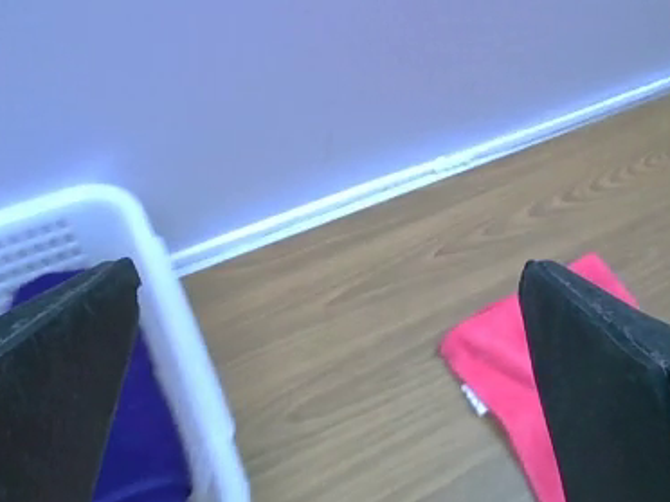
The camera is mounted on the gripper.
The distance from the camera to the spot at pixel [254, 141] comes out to 505mm.
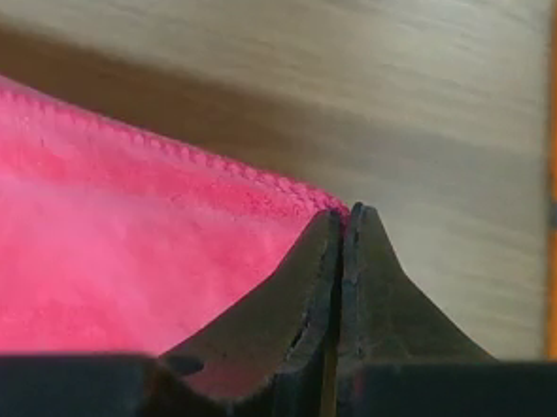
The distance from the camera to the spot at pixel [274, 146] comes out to 283mm.
